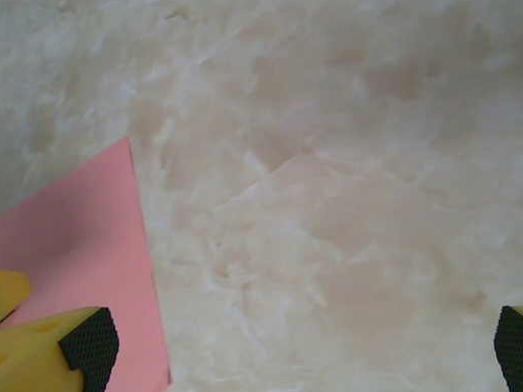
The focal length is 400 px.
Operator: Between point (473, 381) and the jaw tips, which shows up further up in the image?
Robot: The jaw tips are further up in the image.
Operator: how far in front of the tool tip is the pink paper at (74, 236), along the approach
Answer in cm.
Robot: It's 20.7 centimetres.
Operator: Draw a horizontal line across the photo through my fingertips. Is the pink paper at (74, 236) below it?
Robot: No.
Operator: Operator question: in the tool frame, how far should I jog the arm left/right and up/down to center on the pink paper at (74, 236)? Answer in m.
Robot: Shift 0.192 metres left and 0.117 metres down.
